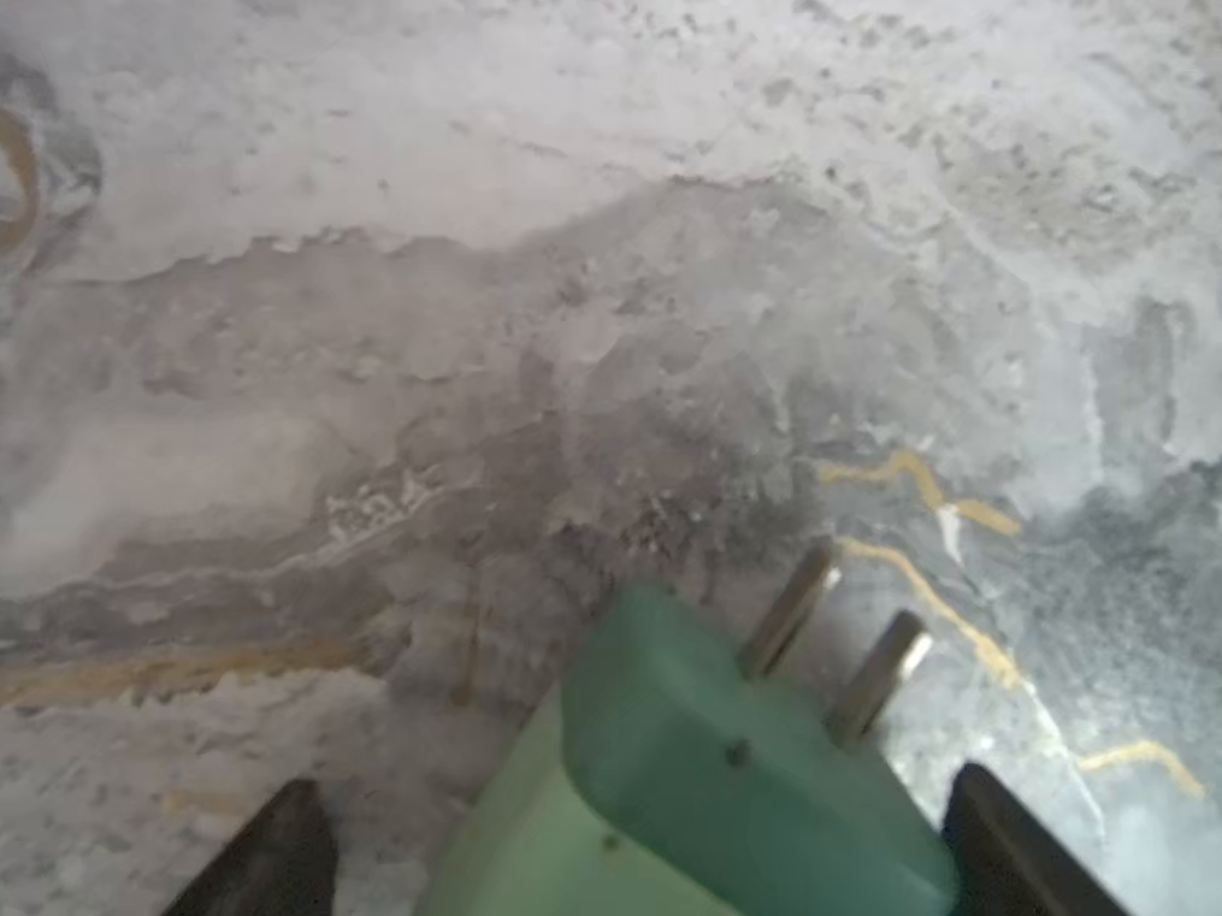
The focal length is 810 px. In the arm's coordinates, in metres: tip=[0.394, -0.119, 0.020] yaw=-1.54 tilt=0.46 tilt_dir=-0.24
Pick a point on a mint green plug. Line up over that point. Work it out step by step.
Mint green plug: pixel (663, 847)
Spot straight below the gripper: (638, 800)
Offset right in the image ~ 0.000 m
Offset up in the image ~ 0.008 m (measured in the arm's xy plane; from this camera angle, the point appears below the landing spot)
Image right, in the arm's axes = (cos(yaw), sin(yaw)) = (cos(-1.54), sin(-1.54)) = (0.031, -1.000)
Image up, in the arm's axes = (-sin(yaw), cos(yaw)) = (1.000, 0.031)
Move = offset right * image right + offset up * image up = 0.000 * (0.031, -1.000) + 0.008 * (1.000, 0.031) = (0.008, 0.000) m
Target = tip + move = (0.394, -0.119) + (0.008, 0.000) = (0.402, -0.119) m
Distance to move = sqrt(0.008**2 + 0.000**2) = 0.008 m
Lined up before the move (within 0.02 m)? 0.008 < 0.02, so yes
